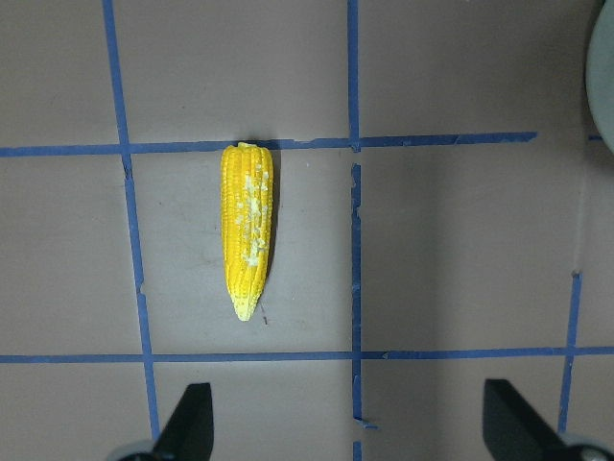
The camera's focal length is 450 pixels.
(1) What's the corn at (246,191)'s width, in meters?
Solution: The corn at (246,191): about 0.047 meters.
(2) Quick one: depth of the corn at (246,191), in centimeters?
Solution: Depth: 42.5 centimeters.
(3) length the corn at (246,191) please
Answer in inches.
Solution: Around 7.2 inches, longest side.
